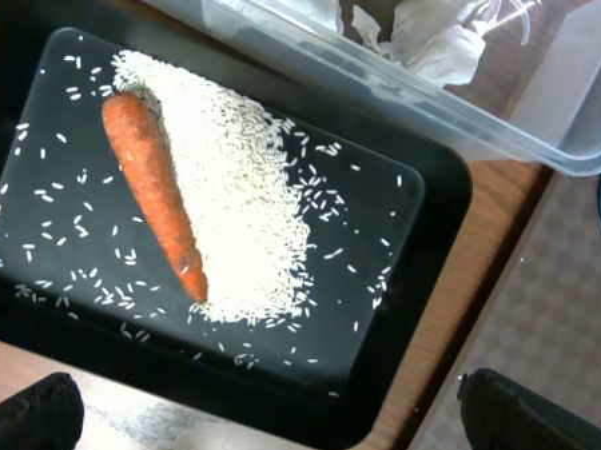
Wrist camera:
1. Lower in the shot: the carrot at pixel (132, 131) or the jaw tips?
the jaw tips
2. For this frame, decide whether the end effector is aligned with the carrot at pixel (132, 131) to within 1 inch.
no
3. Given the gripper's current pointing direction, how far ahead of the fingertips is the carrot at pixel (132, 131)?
approx. 16.8 centimetres
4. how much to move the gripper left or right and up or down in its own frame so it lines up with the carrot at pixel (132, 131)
left: 7.3 centimetres, then up: 2.2 centimetres
